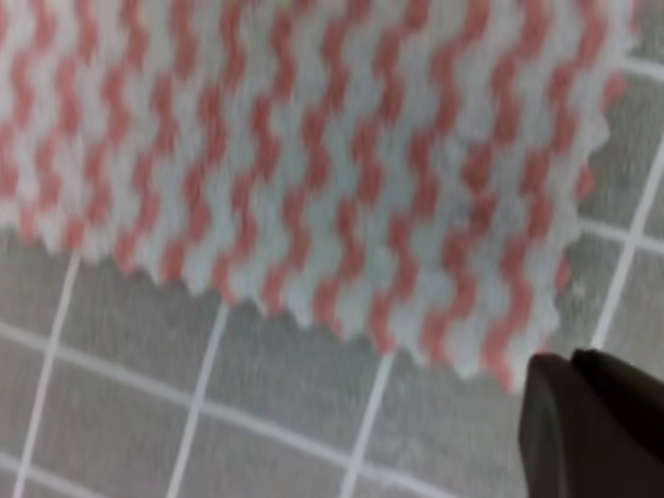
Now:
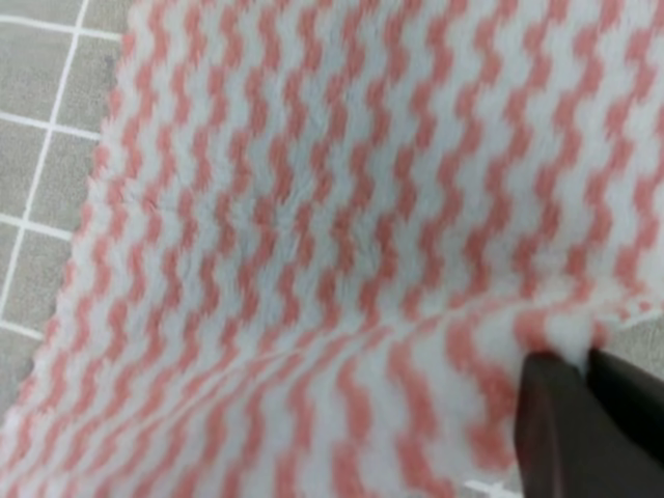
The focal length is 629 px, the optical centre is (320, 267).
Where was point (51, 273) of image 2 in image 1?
out of view
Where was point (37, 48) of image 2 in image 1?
out of view
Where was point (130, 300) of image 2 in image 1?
out of view
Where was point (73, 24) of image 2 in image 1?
out of view
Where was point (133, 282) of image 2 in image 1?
out of view
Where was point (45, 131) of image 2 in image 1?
out of view
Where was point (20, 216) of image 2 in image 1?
out of view
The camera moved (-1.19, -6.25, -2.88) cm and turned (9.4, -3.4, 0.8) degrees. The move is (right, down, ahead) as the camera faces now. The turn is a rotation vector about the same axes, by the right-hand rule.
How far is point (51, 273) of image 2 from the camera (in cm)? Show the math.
Same point in image 1: out of view, so can't triangulate
Depth ~ 24.1 cm
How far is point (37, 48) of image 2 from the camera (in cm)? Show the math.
Same point in image 1: out of view, so can't triangulate
Depth ~ 25.4 cm
